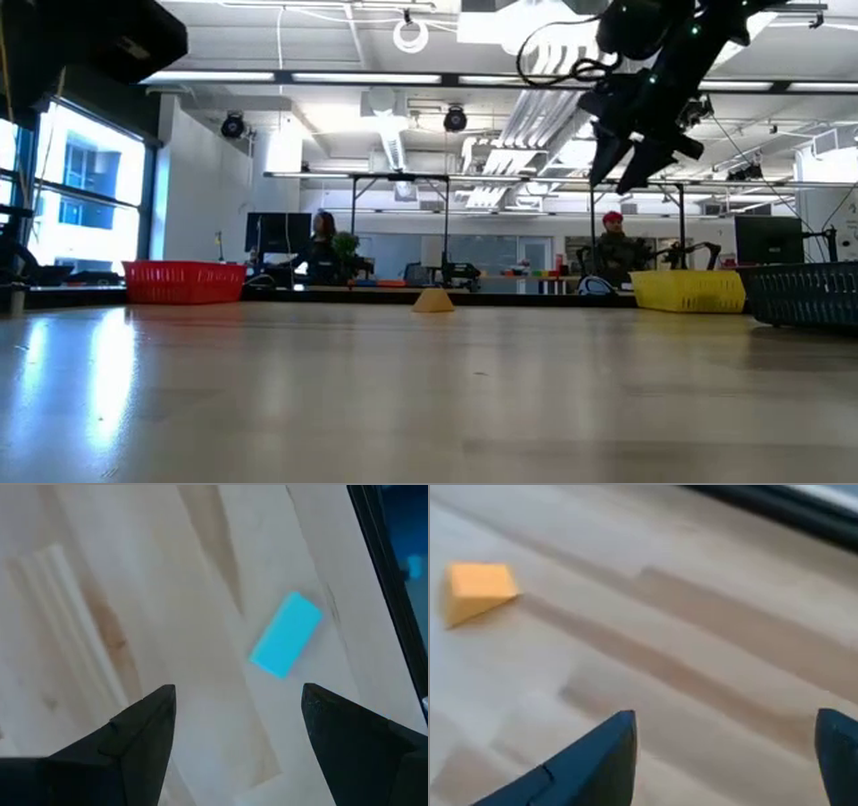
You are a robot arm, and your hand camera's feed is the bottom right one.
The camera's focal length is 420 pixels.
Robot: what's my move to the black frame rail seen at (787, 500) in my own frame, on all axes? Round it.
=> right 6 centimetres; up 5 centimetres; forward 22 centimetres
